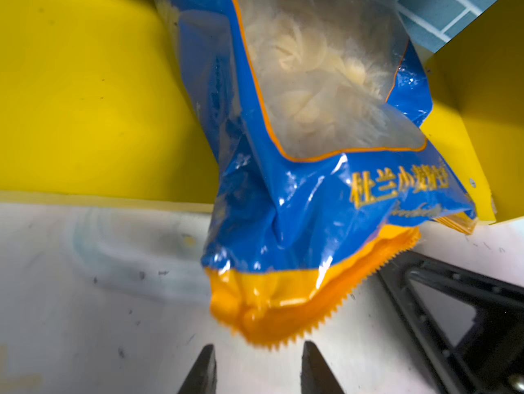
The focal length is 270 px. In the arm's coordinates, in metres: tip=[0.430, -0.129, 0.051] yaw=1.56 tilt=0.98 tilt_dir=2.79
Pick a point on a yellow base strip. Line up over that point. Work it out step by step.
Yellow base strip: pixel (271, 306)
Going straight down, the gripper lands at: (221, 351)
Gap right in the image ≈ -0.007 m, after correcting for the viewing angle (in raw pixels, the point is right of the landing spot)
Gap up in the image ≈ 0.012 m
Image right, in the arm's axes = (cos(yaw), sin(yaw)) = (cos(1.56), sin(1.56)) = (0.011, 1.000)
Image up, in the arm's axes = (-sin(yaw), cos(yaw)) = (-1.000, 0.011)
Move = gap right * image right + gap up * image up = -0.007 * (0.011, 1.000) + 0.012 * (-1.000, 0.011) = (-0.012, -0.007) m
New position = tip + move = (0.430, -0.129) + (-0.012, -0.007) = (0.418, -0.136) m
Distance to move = sqrt((-0.012)^2 + (-0.007)^2) = 0.014 m
Lined up to begin with (within 0.02 m)? 0.014 < 0.02, so yes
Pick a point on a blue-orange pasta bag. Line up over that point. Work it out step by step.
Blue-orange pasta bag: pixel (304, 76)
Going straight down, the gripper lands at: (221, 351)
Gap right in the image ≈ 0.007 m
Gap up in the image ≈ 0.095 m
Image right, in the arm's axes = (cos(yaw), sin(yaw)) = (cos(1.56), sin(1.56)) = (0.011, 1.000)
Image up, in the arm's axes = (-sin(yaw), cos(yaw)) = (-1.000, 0.011)
Move = gap right * image right + gap up * image up = 0.007 * (0.011, 1.000) + 0.095 * (-1.000, 0.011) = (-0.095, 0.008) m
New position = tip + move = (0.430, -0.129) + (-0.095, 0.008) = (0.335, -0.121) m
Distance to move = sqrt((-0.095)^2 + 0.008^2) = 0.095 m
Lined up to begin with (within 0.02 m)? 0.095 >= 0.02, so no
